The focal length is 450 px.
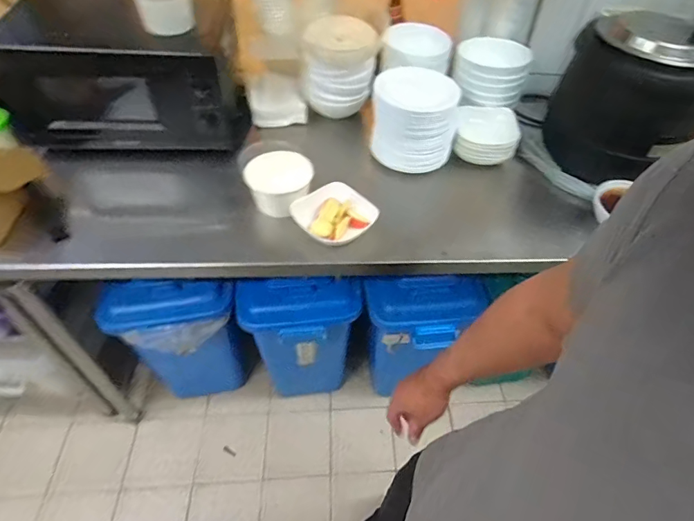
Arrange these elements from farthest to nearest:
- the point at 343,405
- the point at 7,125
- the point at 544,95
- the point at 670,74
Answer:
1. the point at 343,405
2. the point at 544,95
3. the point at 7,125
4. the point at 670,74

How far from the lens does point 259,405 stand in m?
1.78

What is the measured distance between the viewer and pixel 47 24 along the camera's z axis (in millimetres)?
1197

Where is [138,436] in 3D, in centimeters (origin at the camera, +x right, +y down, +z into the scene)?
(-73.4, 62.2, 172.4)

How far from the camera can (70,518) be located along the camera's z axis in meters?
1.57

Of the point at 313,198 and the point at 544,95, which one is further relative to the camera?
the point at 544,95

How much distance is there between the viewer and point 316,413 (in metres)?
1.80

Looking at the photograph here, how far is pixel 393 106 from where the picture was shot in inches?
40.45

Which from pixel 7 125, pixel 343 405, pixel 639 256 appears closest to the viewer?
pixel 639 256

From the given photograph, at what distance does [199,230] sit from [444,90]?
0.71 meters

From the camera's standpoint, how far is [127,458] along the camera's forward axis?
66.39 inches

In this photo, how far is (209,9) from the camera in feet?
3.33

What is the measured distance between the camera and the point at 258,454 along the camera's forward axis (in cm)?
169.1

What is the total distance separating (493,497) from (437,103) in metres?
0.86

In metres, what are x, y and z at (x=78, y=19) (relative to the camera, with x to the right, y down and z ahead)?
(-0.687, -0.626, 1.206)

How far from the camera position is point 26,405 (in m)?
1.82

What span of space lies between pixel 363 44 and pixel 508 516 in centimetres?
109.5

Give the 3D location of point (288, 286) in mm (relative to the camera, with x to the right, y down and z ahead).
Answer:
(-152, 67, 1262)

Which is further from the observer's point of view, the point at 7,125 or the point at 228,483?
the point at 228,483

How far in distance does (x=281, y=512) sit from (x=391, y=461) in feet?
1.32

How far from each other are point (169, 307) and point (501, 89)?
42.77 inches

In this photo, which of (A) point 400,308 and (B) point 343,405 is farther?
(B) point 343,405

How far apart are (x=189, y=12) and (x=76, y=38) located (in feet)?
1.31
